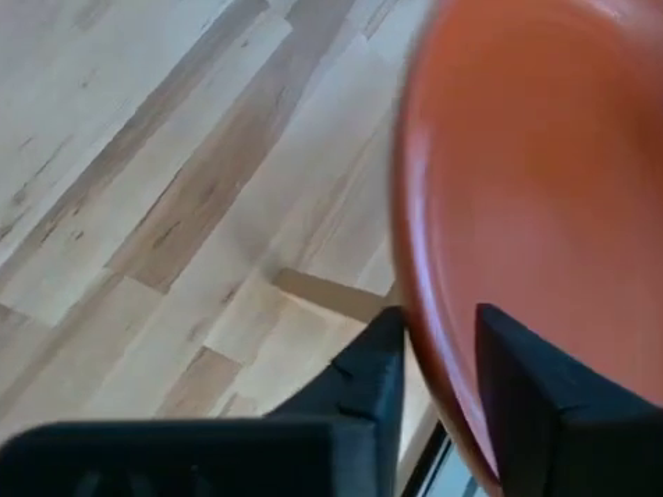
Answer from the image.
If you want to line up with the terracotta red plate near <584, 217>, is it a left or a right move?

Right

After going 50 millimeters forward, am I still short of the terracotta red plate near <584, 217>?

Yes

